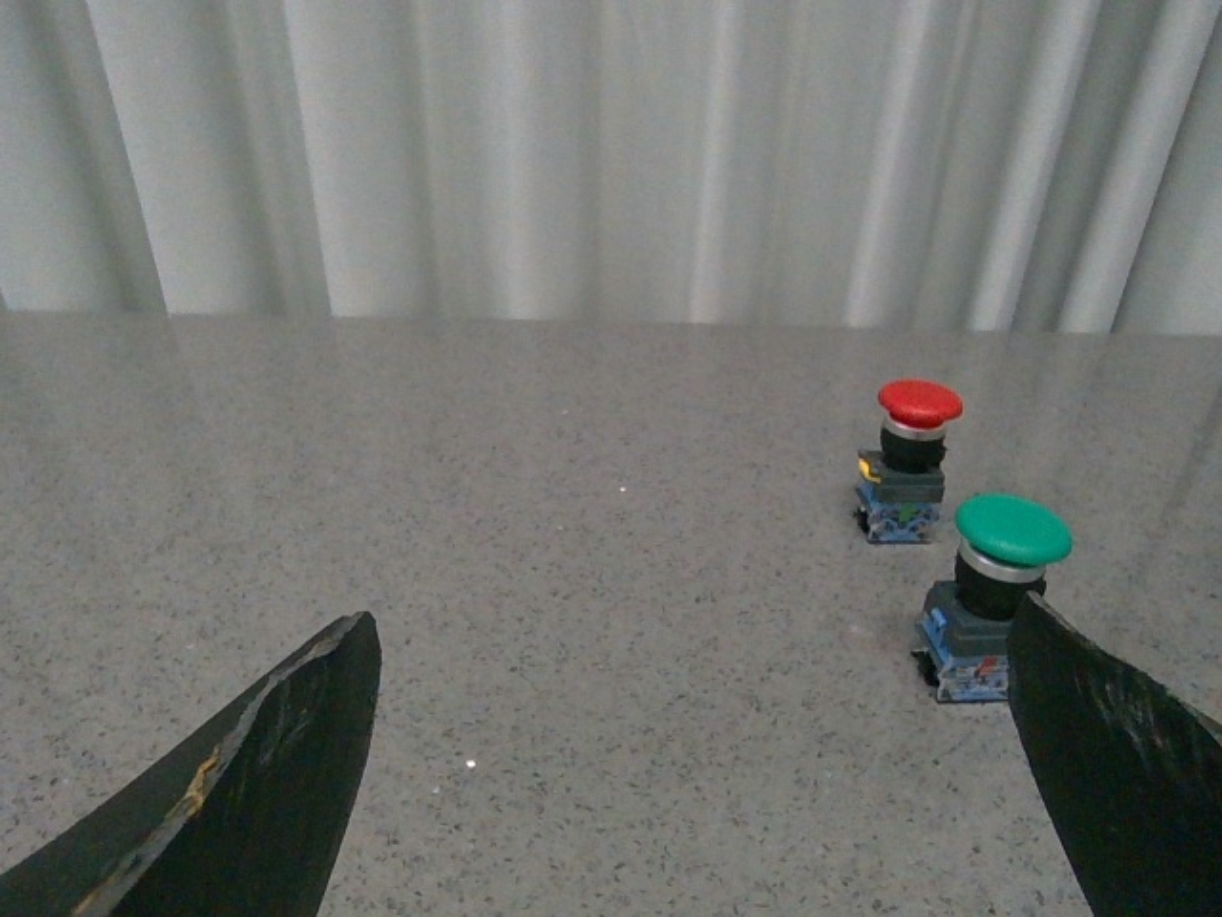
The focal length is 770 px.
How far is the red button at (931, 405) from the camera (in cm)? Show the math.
Real size ≈ 3.7 cm
Edge pixels: (878, 397), (961, 411)
Apparent size = sqrt((961 - 878)^2 + (411 - 397)^2) = 84 px
Depth = focal length * real size / apparent size = 770 * 3.7 / 84 = 33.9 cm
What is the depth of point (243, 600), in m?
0.341
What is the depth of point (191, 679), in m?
0.298
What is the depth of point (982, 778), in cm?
25.9
